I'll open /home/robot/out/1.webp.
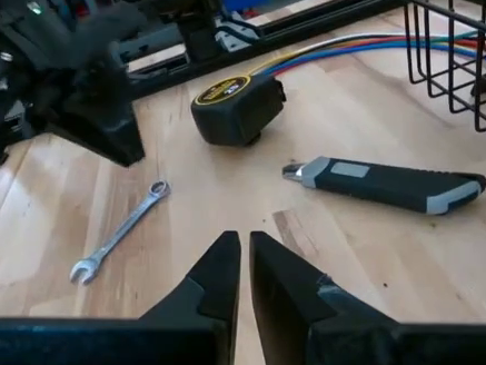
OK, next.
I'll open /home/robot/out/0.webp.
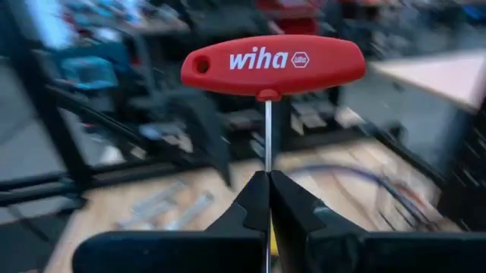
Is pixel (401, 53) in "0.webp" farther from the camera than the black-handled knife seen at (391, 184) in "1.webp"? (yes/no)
yes
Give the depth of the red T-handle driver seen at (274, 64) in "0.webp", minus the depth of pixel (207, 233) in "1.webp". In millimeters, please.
-215 mm
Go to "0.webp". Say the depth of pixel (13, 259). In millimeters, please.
407 mm
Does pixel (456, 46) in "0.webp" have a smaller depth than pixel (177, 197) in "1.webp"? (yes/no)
no
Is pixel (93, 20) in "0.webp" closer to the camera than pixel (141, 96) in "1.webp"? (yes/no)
no
